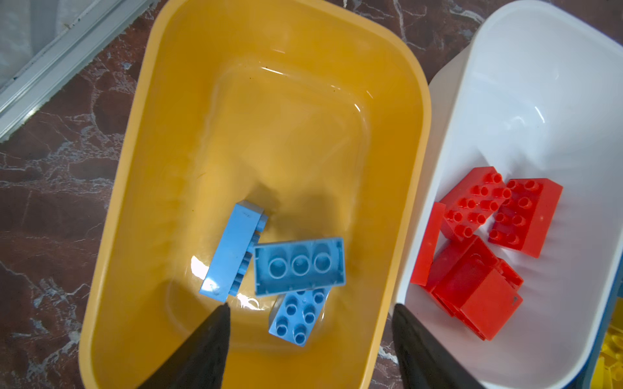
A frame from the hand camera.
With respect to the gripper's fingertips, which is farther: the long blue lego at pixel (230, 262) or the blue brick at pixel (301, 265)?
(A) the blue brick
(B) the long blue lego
B
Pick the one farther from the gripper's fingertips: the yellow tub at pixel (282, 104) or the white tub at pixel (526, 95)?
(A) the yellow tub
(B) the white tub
B
